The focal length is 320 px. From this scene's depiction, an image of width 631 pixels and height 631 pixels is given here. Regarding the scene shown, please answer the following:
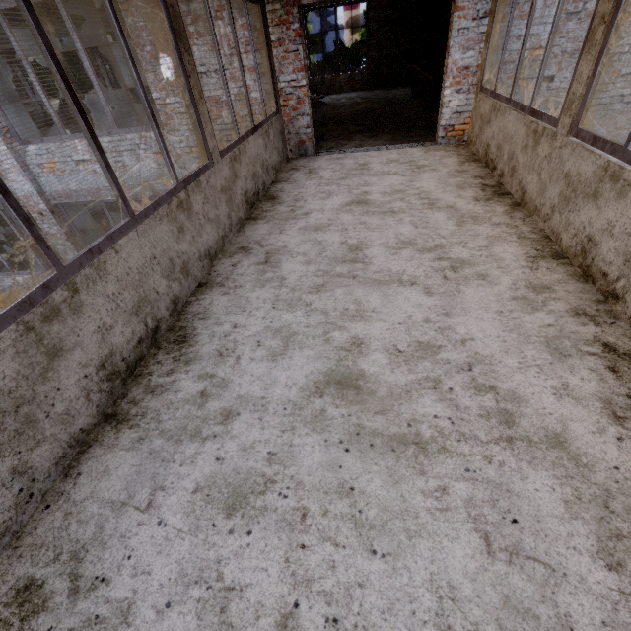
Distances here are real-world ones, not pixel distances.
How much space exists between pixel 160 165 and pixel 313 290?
6196 mm

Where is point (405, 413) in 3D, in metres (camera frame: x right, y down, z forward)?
(0.52, 0.57, 1.82)

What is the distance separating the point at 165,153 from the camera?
2.66m

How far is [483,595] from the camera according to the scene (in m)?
1.21

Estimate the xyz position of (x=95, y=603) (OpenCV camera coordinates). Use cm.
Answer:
(-92, 120, 132)

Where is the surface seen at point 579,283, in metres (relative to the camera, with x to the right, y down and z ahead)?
(2.11, -0.26, 2.53)

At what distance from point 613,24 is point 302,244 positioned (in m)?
2.98

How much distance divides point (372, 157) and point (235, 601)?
20.8ft

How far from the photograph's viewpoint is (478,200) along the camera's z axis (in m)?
3.93

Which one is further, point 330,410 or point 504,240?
point 504,240

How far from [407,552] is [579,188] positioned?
308cm

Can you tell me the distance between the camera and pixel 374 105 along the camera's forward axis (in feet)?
34.6

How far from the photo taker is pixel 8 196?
1.51m

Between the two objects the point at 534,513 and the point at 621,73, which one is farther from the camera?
the point at 621,73

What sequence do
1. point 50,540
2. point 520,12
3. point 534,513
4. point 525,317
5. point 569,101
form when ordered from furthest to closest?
point 520,12 > point 569,101 > point 525,317 > point 50,540 > point 534,513

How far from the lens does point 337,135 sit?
7586 millimetres

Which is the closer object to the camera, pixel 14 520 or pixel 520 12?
pixel 14 520

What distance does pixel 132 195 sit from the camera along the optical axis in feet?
24.8

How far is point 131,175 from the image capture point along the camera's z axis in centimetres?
725

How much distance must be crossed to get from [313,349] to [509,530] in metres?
1.44

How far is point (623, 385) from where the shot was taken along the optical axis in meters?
1.81

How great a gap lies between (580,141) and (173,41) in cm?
364

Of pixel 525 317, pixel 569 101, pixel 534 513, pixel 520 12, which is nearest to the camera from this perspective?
pixel 534 513
